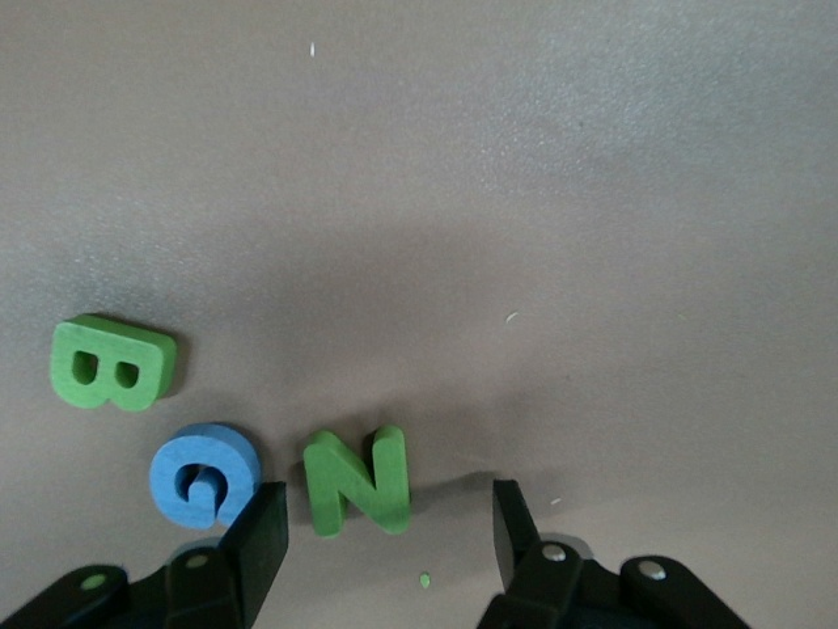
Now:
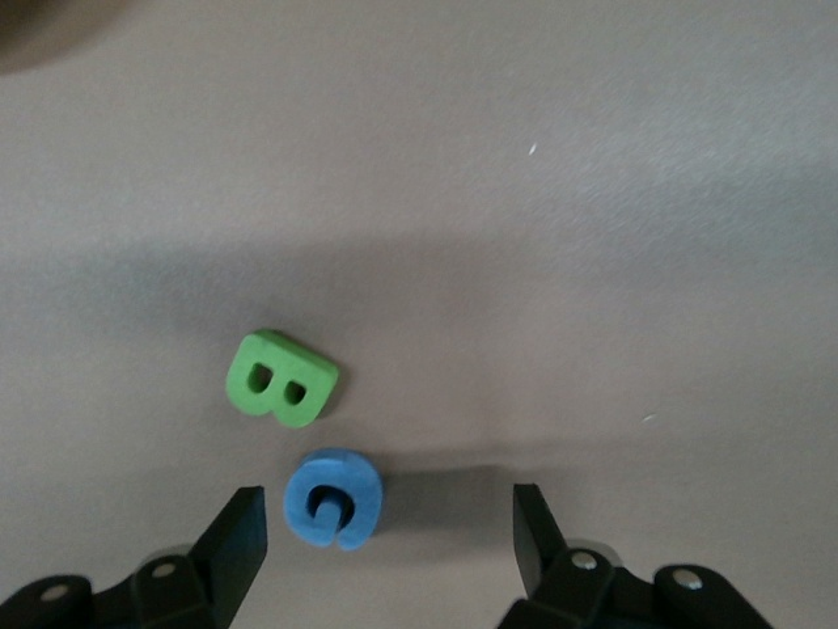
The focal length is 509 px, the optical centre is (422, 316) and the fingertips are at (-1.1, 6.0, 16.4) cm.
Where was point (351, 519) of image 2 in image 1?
[227, 493]
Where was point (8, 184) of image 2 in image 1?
out of view
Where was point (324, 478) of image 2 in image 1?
[186, 457]
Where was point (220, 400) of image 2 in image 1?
[51, 399]
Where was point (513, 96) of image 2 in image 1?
out of view
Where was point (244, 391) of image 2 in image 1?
[72, 384]
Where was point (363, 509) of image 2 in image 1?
[235, 480]
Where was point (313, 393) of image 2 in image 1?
[147, 371]
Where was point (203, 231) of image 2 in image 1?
out of view
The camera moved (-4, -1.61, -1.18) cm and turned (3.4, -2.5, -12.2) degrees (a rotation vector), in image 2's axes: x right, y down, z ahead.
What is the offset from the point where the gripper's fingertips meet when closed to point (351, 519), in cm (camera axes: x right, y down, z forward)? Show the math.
Match in image 1: (227, 493)
Lens distortion: small
With the camera's turn undone = (227, 493) rotated by (-3.4, 2.5, 12.2) degrees = (212, 481)
Disparity in x = 212 − 351 = -139 px
Pixels from centre = 212 − 422 = -210 px
Depth = (focal length × move right − pixels from centre × move ahead) / disparity = (509 × (-4) − (-210) × (-1.18)) / (-139) = (-2036 − 247.8) / (-139) = -2283.8 / (-139) = 16.4 cm
Right of the camera = (x − centre x) × depth / focal length = (351 − 422) × 16.4 / 509 = -2.3 cm
Down from the camera = (y − centre y) × depth / focal length = (519 − 316) × 16.4 / 509 = 6.5 cm
From the fingertips = (right, down, depth) − fingertips = (-2.3, 6.5, 16.4) − (-1.1, 6.0, 16.4) = (-1.2, 0.5, 0.0) cm
Would closing now pinch that exact spot? yes
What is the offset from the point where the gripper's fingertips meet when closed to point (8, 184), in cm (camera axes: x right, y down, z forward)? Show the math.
Match in image 1: out of view, so can't triangulate
Depth by eye ≈ 16.3 cm
Right of the camera ≈ -13.4 cm
Down from the camera ≈ -4.3 cm
From the fingertips = (right, down, depth) − fingertips = (-13.4, -4.3, 16.3) − (-1.1, 6.0, 16.4) = (-12.3, -10.3, -0.1) cm
Would closing now pinch that exact spot? no
